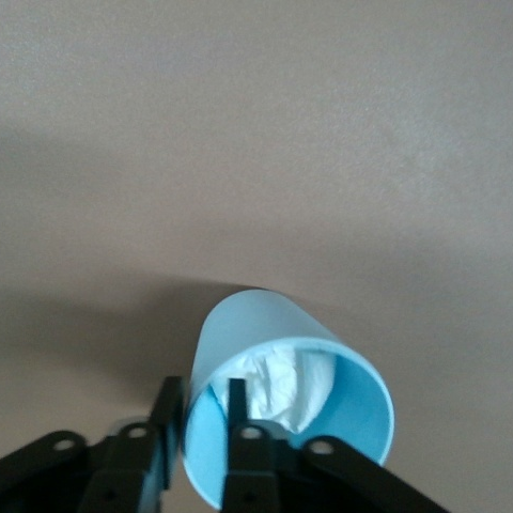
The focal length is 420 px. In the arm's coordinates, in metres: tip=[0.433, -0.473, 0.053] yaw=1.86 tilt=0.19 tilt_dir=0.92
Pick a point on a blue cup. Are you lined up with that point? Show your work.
Blue cup: at (252, 321)
Where the gripper would land: (204, 408)
Offset right in the picture ≈ 0.021 m
Offset up in the picture ≈ 0.035 m
Picture right, in the arm's axes = (cos(yaw), sin(yaw)) = (cos(1.86), sin(1.86)) = (-0.285, 0.958)
Picture up, in the arm's axes = (-sin(yaw), cos(yaw)) = (-0.958, -0.285)
Move = offset right * picture right + offset up * picture up = 0.021 * (-0.285, 0.958) + 0.035 * (-0.958, -0.285) = (-0.040, 0.010) m
Target = tip + move = (0.433, -0.473) + (-0.040, 0.010) = (0.393, -0.463) m
Length of the move = sqrt((-0.040)^2 + 0.010^2) = 0.041 m
Lined up (within 0.02 m)? 0.041 >= 0.02, so no
